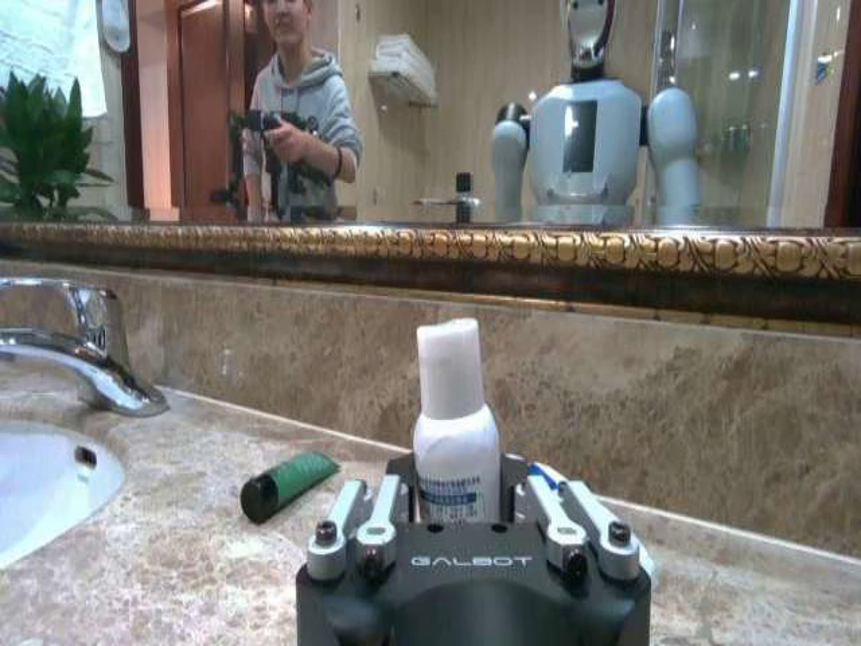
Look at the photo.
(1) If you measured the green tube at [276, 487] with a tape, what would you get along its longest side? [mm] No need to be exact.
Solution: Approximately 81 mm
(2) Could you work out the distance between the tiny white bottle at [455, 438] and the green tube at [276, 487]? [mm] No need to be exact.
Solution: Approximately 213 mm
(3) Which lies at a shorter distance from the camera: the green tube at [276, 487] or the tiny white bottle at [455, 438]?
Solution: The tiny white bottle
